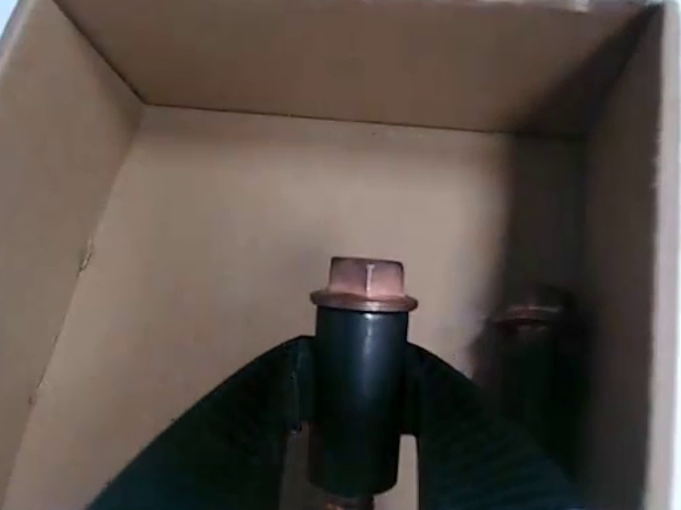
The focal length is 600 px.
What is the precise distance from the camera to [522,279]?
0.578ft

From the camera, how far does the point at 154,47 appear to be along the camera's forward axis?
193 mm

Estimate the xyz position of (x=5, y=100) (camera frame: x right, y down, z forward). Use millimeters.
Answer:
(-90, -42, 169)

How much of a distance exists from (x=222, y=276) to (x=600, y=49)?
128 millimetres

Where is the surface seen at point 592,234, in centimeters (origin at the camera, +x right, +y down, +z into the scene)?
(7.3, -0.6, 16.9)

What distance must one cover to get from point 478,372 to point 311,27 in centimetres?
10.8

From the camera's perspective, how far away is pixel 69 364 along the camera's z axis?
0.631 feet

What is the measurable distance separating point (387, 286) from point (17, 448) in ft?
0.426

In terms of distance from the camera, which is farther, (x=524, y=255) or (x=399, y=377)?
(x=524, y=255)

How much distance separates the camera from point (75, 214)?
198 mm

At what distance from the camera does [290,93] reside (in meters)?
0.201

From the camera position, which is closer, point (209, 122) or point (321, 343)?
point (321, 343)

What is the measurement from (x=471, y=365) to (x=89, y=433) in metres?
0.115

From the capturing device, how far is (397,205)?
0.634 ft

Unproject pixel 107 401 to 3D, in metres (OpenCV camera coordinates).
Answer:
(-0.070, 0.045, 0.185)

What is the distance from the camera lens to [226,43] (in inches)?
7.27

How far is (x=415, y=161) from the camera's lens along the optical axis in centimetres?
19.8

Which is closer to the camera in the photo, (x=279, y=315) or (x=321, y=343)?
(x=321, y=343)

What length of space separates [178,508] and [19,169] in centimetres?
12.8

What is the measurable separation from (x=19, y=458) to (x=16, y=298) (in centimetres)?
4.8

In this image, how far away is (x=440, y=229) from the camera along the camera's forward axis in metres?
0.187
